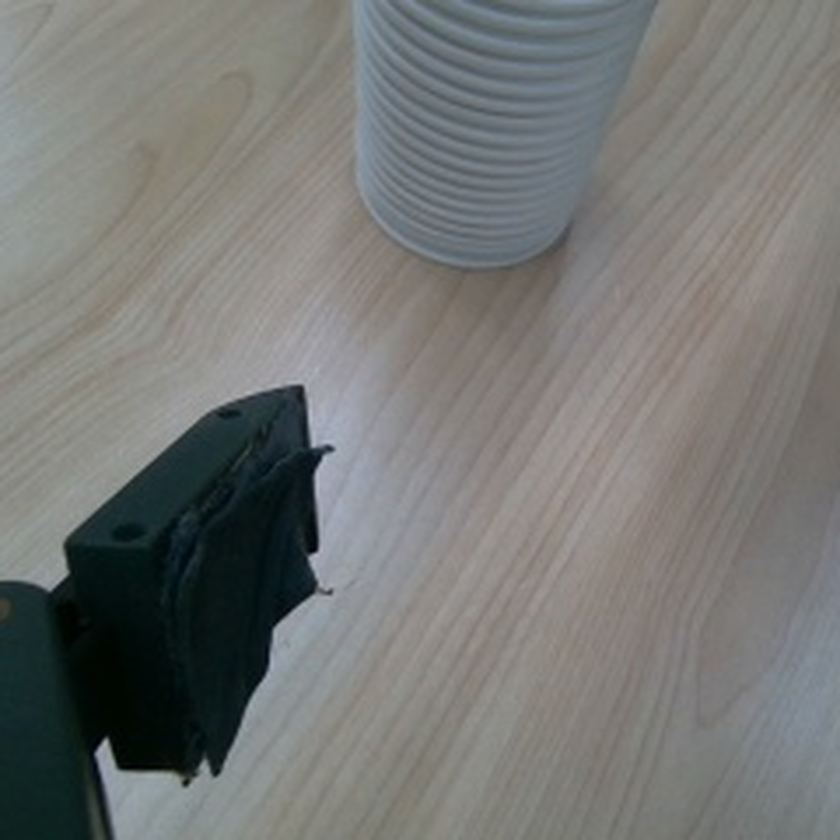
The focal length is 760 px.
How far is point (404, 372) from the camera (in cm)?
21.8
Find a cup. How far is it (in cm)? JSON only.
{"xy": [491, 78], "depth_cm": 17.3}
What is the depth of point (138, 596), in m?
0.068
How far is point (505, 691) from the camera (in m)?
0.188
